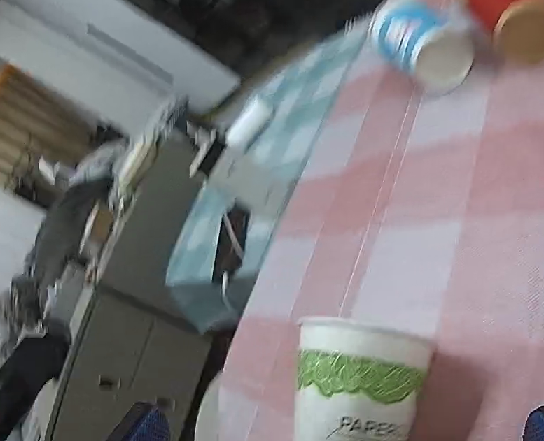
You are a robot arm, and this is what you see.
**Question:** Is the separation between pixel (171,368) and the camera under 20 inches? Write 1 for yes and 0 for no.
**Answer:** 0

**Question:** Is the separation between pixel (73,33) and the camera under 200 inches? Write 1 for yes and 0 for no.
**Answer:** 1

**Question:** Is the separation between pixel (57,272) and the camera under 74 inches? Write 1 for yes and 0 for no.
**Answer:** 1

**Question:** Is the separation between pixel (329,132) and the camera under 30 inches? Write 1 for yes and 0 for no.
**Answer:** 1

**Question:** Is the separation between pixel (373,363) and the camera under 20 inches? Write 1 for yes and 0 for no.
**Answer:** 1

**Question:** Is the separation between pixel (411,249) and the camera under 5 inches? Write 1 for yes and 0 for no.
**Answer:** 0

